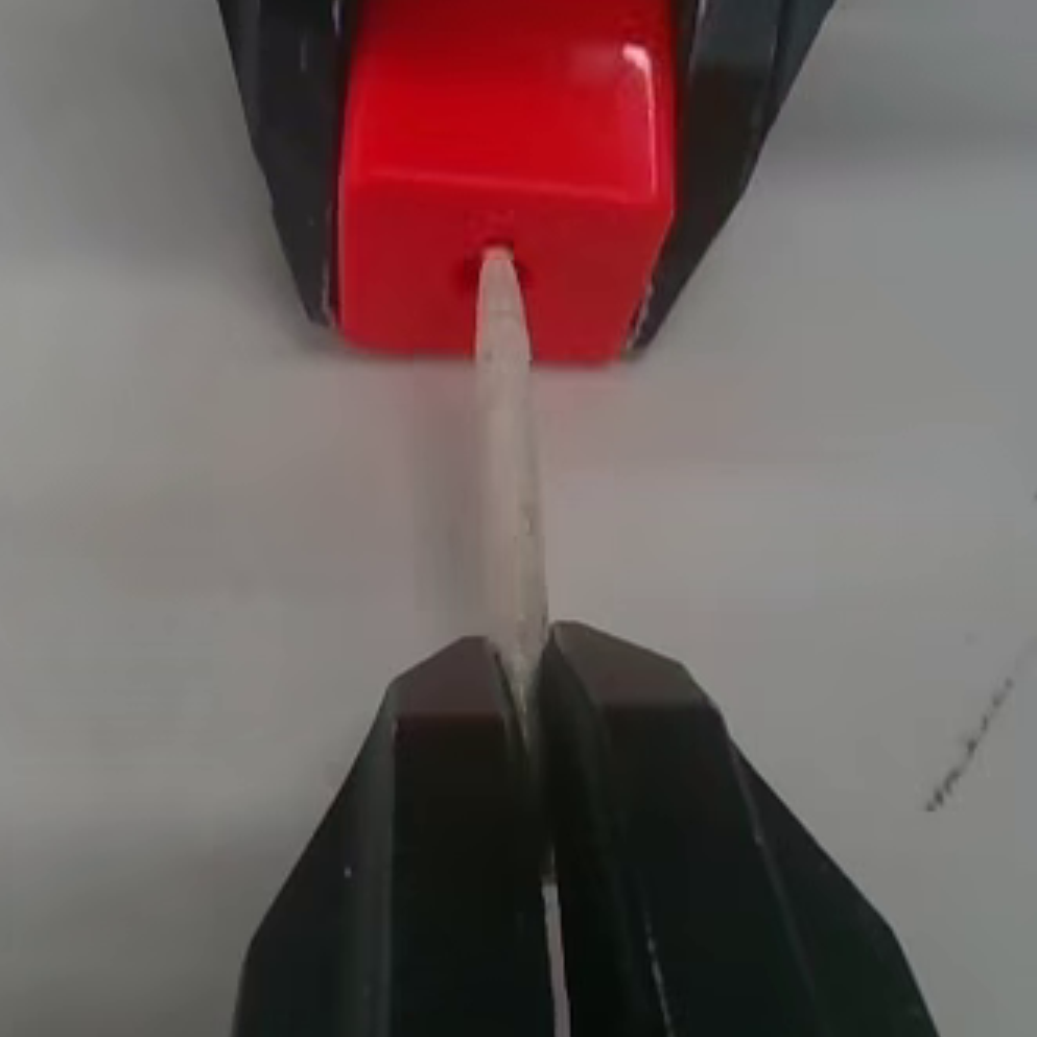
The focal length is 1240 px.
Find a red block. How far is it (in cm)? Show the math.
Position in the image: (509, 104)
Edge pixels: (347, 132), (671, 161)
Size in the image = √((671 - 347)² + (161 - 132)²) = 325 px
Real size ≈ 2.8 cm
Depth = focal length · real size / size in the image = 1240 · 2.8 / 325 = 10.7 cm
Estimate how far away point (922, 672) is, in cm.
11.9
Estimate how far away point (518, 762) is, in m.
0.074
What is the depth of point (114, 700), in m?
0.114
